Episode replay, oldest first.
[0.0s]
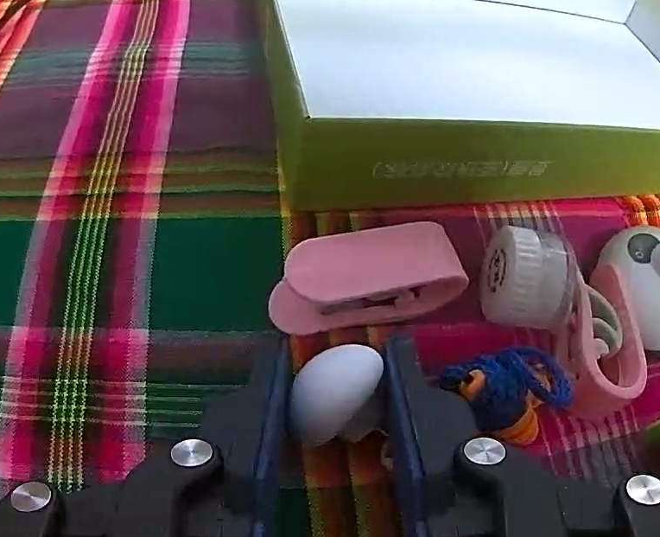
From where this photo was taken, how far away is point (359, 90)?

Somewhere near 0.191 m.

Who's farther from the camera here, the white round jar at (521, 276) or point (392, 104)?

I think point (392, 104).

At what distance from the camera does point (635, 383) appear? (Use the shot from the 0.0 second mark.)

It's 0.120 m away.

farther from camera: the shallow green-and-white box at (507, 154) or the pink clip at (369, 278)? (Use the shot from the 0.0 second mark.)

The shallow green-and-white box is the farther one.

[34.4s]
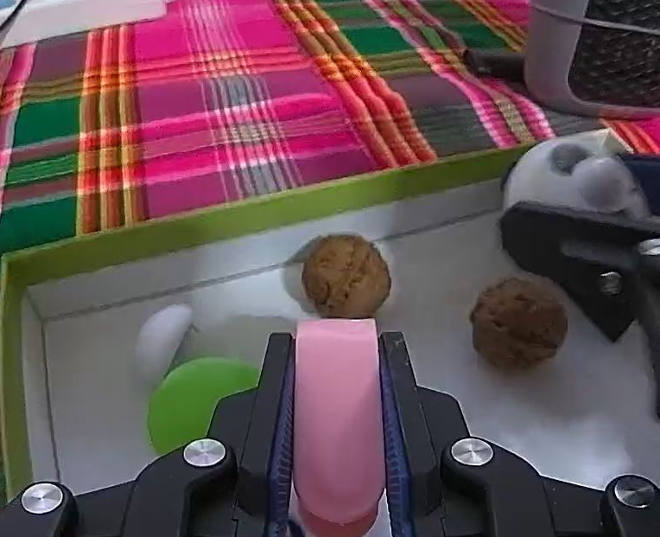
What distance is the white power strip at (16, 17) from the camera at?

0.264 m from the camera.

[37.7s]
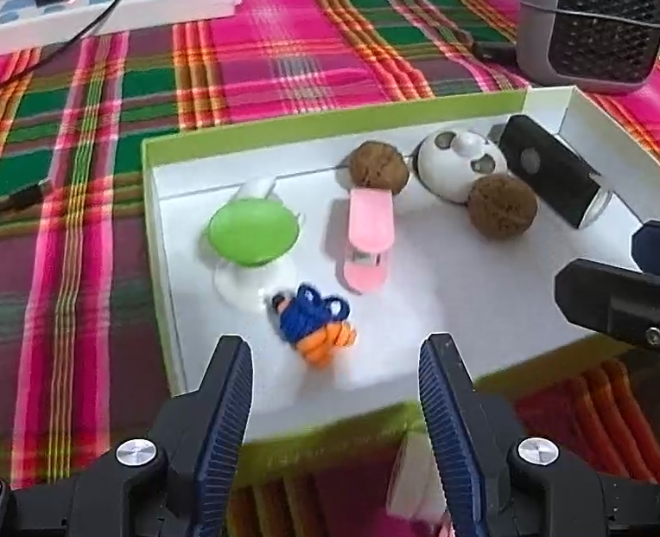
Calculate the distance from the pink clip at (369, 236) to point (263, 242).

About 0.041 m apart.

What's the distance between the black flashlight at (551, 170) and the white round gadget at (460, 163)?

Estimated: 0.047 m.

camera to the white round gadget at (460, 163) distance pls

That's 0.244 m.

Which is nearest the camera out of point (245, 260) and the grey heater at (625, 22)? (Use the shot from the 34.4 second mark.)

The closer one is point (245, 260).

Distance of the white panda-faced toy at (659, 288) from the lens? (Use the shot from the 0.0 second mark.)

I'd estimate 0.139 m.

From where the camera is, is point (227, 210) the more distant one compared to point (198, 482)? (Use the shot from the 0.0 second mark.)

Yep

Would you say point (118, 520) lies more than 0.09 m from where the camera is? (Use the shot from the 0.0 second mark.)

Nope

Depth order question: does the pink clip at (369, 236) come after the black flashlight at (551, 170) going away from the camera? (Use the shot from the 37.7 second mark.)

Nope

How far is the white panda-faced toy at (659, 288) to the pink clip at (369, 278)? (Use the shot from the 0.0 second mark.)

My estimate is 0.092 m.

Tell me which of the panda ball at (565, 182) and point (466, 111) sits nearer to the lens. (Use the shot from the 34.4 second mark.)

Going with the panda ball at (565, 182).

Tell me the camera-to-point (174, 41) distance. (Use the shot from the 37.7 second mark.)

Roughly 0.355 m.

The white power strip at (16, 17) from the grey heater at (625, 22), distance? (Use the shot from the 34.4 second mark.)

Best guess: 0.351 m.

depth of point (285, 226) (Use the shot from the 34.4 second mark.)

Somewhere near 0.172 m.

